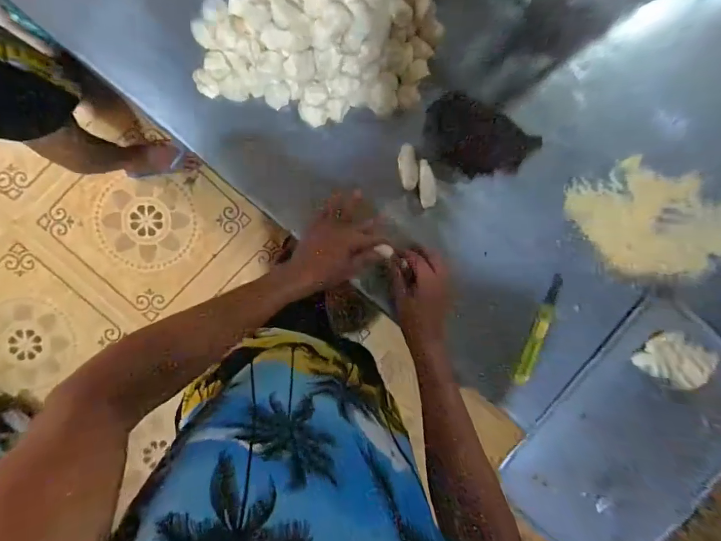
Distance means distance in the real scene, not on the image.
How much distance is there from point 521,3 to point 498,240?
14.98 inches

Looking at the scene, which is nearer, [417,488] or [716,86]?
[417,488]

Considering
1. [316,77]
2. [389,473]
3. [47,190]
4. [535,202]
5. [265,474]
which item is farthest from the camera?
[47,190]

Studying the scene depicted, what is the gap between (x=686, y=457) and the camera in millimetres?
651

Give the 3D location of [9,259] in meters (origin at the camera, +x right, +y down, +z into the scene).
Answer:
(-1.154, -0.038, 1.281)

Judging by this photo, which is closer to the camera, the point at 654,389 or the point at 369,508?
the point at 369,508

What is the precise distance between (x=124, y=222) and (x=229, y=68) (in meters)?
0.99

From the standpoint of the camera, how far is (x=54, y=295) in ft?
4.32

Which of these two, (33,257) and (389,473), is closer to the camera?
(389,473)

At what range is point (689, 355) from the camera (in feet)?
2.12

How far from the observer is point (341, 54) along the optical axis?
548mm

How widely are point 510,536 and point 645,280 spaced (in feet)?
1.48

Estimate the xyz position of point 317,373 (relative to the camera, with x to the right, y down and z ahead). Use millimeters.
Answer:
(-56, 134, 524)

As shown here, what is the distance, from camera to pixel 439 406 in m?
0.54

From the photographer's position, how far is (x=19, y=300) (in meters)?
1.30

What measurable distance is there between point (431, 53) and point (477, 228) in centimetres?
27.5

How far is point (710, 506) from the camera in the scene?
637 mm

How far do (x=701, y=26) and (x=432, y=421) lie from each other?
82.9 centimetres

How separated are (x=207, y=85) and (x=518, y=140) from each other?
463mm

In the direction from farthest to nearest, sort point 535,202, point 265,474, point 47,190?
point 47,190, point 535,202, point 265,474

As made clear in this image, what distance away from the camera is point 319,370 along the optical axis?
0.54 meters

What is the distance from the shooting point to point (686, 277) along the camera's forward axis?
2.226 feet

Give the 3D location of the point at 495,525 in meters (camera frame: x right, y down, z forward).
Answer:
(0.152, 0.288, 0.469)
